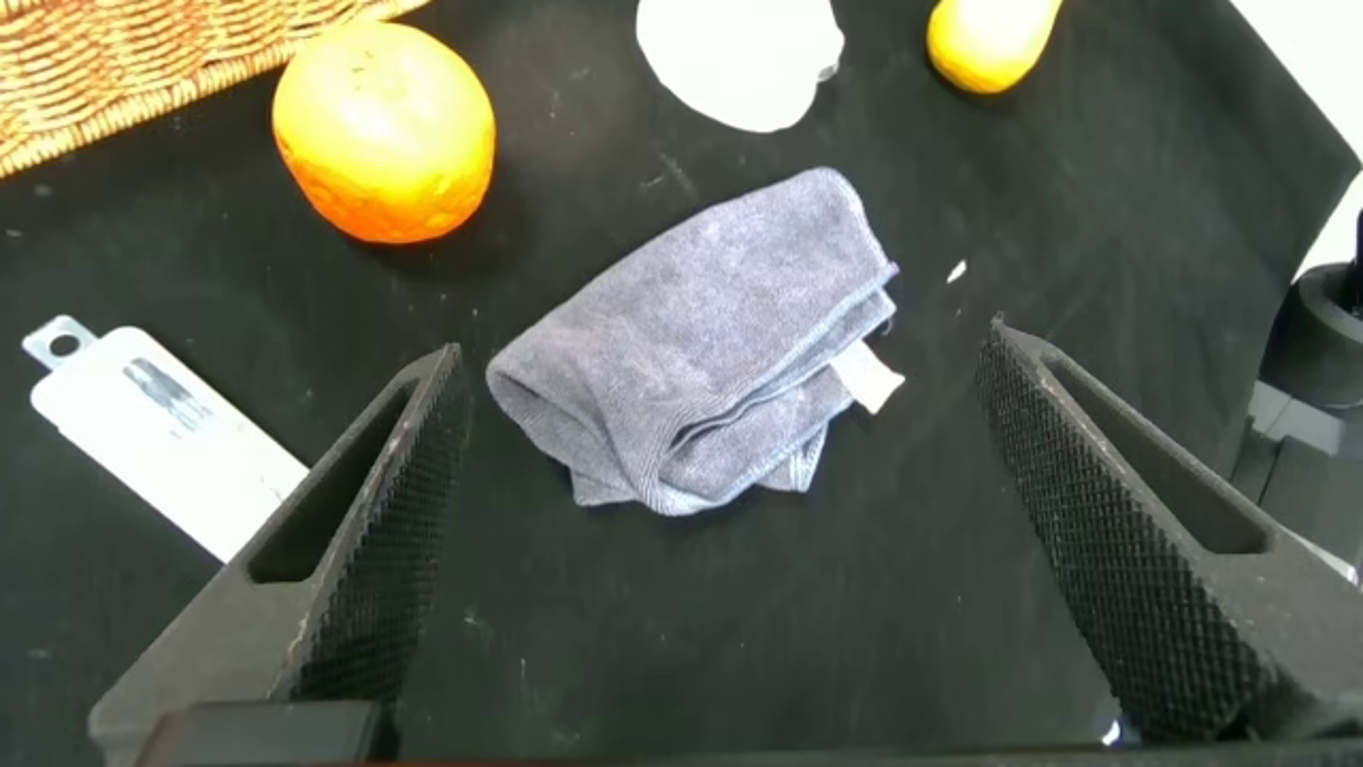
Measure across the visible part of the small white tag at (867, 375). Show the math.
Actual size ≈ 2.7 cm
Opposite edges: (843, 351), (887, 395)
Size in pixels = √((887 − 843)² + (395 − 351)²) = 62 px
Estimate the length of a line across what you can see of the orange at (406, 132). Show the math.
Actual size ≈ 6.8 cm
Opposite edges: (275, 132), (495, 132)
Size in pixels = 495 − 275 = 220 px
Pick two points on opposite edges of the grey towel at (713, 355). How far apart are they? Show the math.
Actual size ≈ 12.0 cm
Opposite edges: (643, 246), (801, 491)
Size in pixels = √((801 − 643)² + (491 − 246)²) = 292 px
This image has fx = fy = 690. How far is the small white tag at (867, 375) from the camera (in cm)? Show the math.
Distance = focal length × actual size ÷ size in pixels = 690 × 2.7 ÷ 62 = 30.0 cm
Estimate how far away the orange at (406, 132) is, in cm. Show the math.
Distance = focal length × actual size ÷ size in pixels = 690 × 6.8 ÷ 220 = 21.3 cm
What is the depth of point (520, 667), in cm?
23.5
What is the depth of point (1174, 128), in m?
0.505
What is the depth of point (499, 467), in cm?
25.3
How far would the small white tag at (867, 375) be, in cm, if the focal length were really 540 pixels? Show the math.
Distance = focal length × actual size ÷ size in pixels = 540 × 2.7 ÷ 62 = 23.5 cm
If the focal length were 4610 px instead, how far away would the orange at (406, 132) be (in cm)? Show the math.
Distance = focal length × actual size ÷ size in pixels = 4610 × 6.8 ÷ 220 = 142.5 cm
